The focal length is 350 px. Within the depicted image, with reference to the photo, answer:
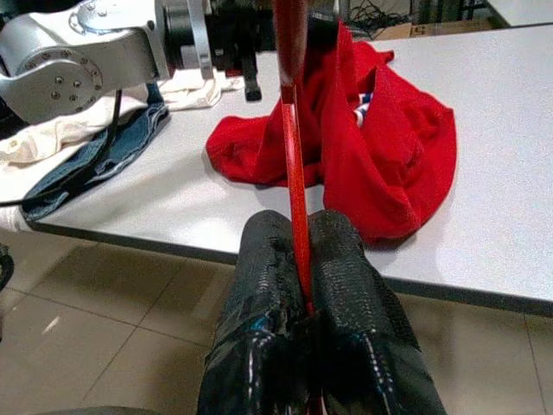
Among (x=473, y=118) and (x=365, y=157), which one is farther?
(x=473, y=118)

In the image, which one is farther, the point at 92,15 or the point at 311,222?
the point at 92,15

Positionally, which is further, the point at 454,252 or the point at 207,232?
the point at 207,232

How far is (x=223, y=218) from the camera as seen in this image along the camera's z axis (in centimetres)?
35.5

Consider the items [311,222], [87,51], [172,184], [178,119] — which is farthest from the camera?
[178,119]

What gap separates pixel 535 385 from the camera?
0.810 m

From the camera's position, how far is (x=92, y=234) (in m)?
0.378

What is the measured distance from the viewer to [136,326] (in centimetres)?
115.5

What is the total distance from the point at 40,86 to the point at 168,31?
10.1 centimetres

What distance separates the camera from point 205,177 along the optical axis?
42.3cm

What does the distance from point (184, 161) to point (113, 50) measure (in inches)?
8.47

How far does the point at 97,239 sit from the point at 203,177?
135mm

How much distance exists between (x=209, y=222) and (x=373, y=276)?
30.0 centimetres

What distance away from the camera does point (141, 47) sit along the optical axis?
26.5cm

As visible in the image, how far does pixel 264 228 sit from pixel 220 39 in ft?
0.791

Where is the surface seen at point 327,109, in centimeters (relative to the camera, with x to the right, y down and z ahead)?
(4.1, -7.6, 27.6)

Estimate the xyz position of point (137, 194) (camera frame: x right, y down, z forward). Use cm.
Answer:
(-16.7, -1.3, 41.9)

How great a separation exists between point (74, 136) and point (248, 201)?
310mm

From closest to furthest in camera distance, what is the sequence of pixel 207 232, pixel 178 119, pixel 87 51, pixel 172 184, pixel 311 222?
pixel 311 222 → pixel 87 51 → pixel 207 232 → pixel 172 184 → pixel 178 119

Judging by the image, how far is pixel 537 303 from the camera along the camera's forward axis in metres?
0.230

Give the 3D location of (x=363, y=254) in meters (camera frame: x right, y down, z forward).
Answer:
(0.018, 0.010, 0.073)

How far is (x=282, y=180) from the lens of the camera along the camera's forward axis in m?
0.380

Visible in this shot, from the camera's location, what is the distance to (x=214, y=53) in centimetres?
28.1
